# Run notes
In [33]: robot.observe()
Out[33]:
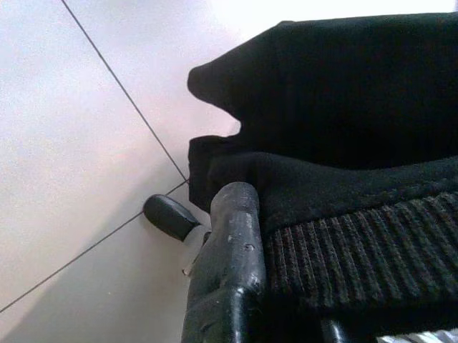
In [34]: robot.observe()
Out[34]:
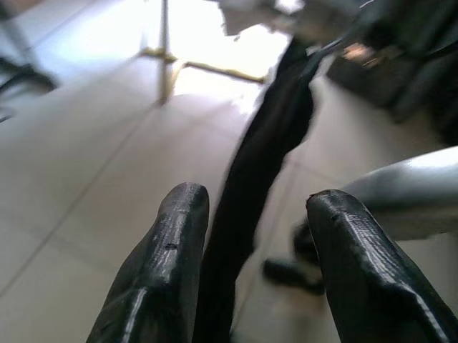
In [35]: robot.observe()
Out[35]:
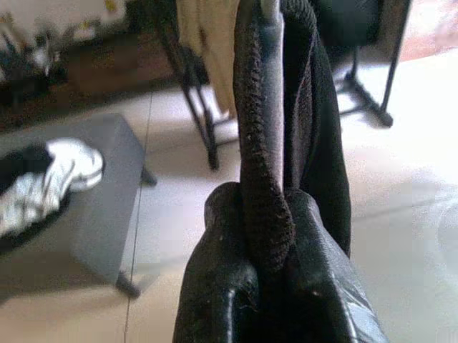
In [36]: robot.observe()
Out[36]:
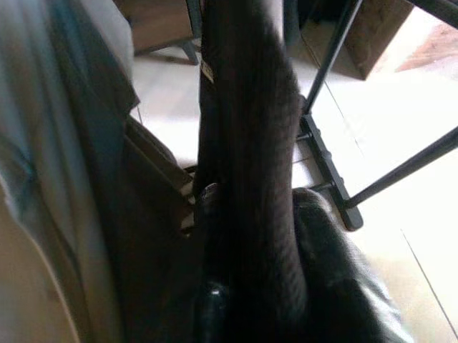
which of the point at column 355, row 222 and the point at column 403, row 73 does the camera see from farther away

point at column 403, row 73

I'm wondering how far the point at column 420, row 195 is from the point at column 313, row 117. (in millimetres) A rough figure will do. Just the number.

345

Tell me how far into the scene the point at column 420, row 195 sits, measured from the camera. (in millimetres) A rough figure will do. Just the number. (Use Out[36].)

764

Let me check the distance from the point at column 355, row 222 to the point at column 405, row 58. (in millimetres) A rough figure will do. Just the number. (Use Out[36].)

489

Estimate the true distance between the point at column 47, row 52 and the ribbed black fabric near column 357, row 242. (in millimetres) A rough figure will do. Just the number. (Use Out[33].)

655

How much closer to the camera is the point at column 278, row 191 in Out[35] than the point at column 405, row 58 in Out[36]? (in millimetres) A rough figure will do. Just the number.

744

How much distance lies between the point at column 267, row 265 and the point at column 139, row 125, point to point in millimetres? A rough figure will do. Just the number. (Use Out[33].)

599

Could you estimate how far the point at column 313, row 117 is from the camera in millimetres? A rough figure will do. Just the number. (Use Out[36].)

839

